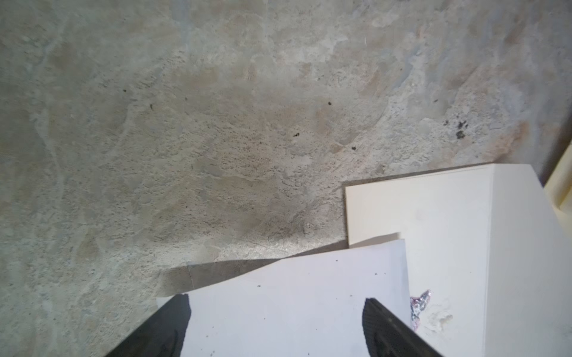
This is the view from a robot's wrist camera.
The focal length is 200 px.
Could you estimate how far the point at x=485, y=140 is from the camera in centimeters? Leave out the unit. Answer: 13.9
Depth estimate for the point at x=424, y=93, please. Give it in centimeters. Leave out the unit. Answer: 13.1
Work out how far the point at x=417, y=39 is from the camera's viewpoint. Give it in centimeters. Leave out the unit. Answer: 12.6
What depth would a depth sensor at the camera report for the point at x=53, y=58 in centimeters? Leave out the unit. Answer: 11.3
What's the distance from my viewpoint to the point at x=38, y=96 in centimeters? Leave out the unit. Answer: 11.5
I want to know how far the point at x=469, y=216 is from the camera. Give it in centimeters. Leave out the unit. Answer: 14.5
